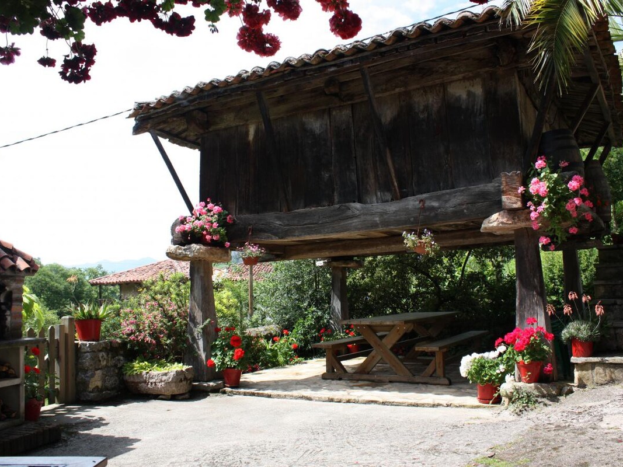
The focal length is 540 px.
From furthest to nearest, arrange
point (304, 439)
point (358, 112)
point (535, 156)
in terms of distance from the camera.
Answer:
point (358, 112), point (535, 156), point (304, 439)

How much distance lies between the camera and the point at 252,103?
7954mm

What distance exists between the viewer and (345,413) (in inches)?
236

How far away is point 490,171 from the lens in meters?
6.15

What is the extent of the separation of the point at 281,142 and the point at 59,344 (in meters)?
4.03

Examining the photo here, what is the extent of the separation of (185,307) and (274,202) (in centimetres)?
218

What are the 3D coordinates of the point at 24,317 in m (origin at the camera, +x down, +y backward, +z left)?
(1.42, -9.10, 4.86)

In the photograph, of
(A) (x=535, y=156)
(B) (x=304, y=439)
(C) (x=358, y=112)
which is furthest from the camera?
(C) (x=358, y=112)

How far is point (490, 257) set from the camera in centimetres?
1244

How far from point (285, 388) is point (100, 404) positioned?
2451mm

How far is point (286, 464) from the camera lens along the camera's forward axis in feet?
14.0

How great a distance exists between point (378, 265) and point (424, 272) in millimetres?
1105

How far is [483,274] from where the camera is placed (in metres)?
12.1

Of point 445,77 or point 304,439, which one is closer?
point 304,439

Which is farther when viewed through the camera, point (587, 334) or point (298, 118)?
point (298, 118)

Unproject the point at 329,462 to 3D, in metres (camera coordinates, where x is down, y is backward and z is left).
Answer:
(1.80, -4.23, -0.14)

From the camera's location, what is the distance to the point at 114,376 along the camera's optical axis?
293 inches

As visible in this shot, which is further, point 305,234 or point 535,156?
point 305,234

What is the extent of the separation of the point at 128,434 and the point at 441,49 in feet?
17.2

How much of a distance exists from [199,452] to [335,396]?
2.43m

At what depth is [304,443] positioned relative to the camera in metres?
4.82

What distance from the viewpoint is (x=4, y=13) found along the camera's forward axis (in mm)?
2046

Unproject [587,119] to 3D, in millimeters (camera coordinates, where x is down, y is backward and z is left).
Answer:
(-1807, -8559, -4382)
